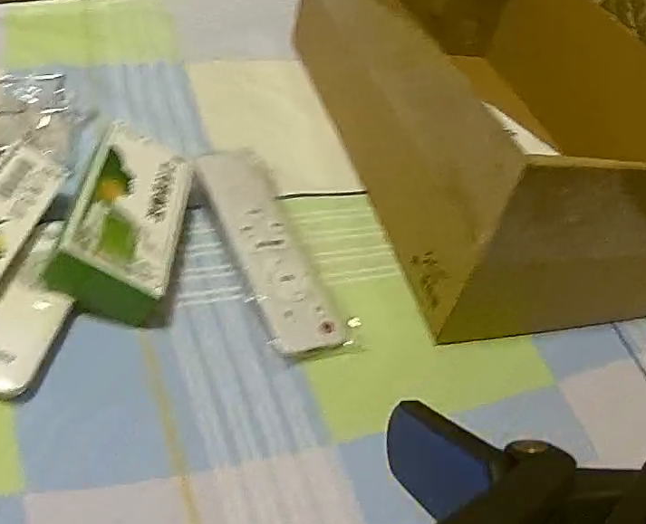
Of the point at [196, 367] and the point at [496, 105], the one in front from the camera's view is the point at [196, 367].
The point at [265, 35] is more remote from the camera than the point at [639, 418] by 209 mm.
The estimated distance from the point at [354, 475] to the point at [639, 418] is 190 mm.
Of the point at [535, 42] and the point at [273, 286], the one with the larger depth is the point at [535, 42].
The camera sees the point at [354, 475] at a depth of 305 mm.
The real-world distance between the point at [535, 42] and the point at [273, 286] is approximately 374 mm.
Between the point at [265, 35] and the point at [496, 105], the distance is 216 mm.
